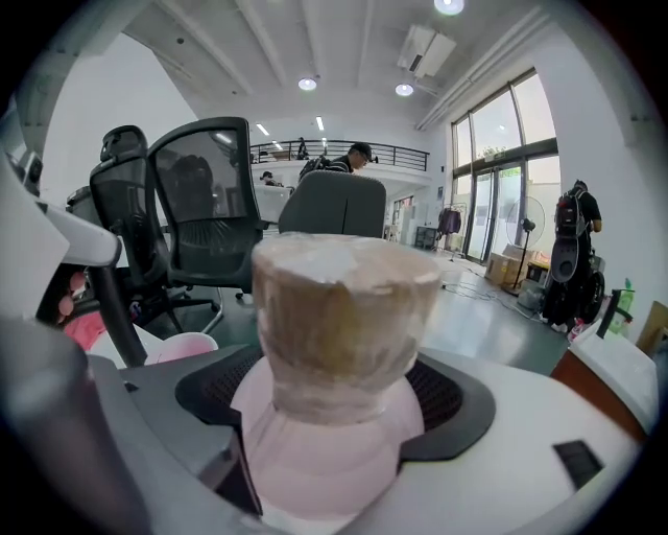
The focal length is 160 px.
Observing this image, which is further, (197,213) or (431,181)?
(431,181)

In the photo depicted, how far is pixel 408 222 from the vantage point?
16.551ft

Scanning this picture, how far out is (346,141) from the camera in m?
4.199

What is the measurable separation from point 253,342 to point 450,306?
1618 mm

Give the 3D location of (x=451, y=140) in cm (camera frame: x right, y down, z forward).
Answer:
(352.3, -373.4, 321.0)

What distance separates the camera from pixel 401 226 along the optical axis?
525.1 cm

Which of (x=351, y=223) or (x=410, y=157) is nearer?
(x=351, y=223)

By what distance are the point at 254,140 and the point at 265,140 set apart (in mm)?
424

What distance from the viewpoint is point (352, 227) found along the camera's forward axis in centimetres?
54.9

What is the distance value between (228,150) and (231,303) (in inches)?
44.54

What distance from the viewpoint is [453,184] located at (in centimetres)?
360.0

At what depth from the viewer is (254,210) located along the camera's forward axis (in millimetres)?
514

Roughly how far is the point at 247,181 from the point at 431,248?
491.8 centimetres

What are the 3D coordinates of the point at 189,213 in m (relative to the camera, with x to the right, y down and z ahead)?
(-0.545, -0.208, 0.470)

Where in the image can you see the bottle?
(338,315)

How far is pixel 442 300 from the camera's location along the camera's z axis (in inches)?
53.32

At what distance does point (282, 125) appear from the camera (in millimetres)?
4025

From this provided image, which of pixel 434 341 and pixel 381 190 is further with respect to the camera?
pixel 434 341
